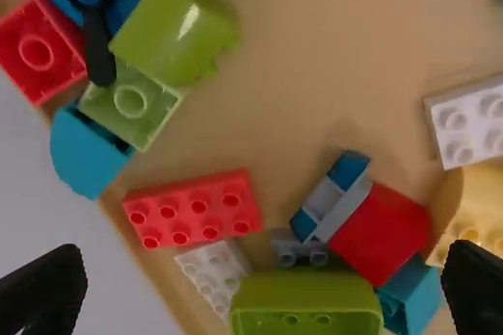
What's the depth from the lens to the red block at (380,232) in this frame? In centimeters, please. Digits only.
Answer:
16.4
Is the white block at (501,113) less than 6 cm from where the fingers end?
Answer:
No
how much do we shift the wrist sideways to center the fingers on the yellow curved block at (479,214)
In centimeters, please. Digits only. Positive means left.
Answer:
-9.4
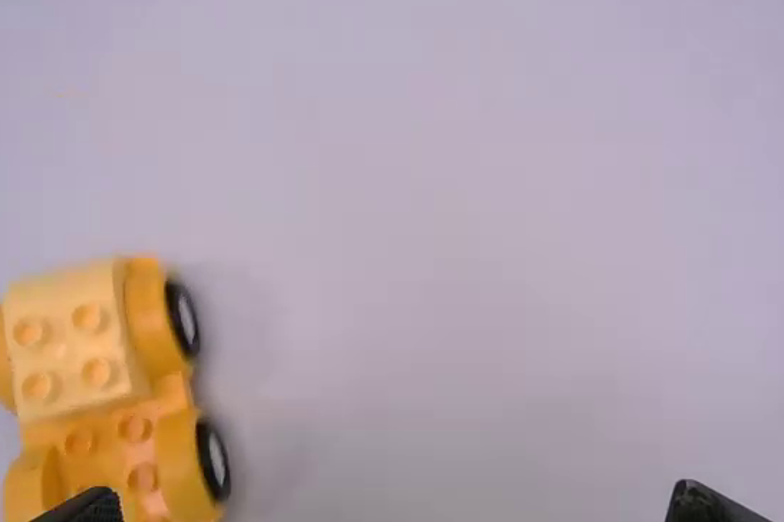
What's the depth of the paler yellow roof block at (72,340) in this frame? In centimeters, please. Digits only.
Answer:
16.0
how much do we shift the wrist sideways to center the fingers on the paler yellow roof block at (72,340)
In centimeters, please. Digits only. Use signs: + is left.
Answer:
9.2
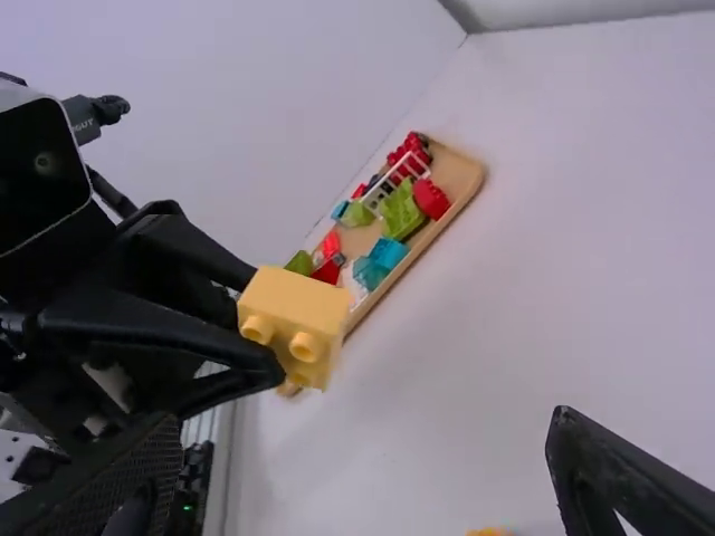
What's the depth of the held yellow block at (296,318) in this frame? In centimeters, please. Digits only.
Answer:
13.2
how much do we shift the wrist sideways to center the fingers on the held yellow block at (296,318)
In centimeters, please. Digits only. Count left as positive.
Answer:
2.0
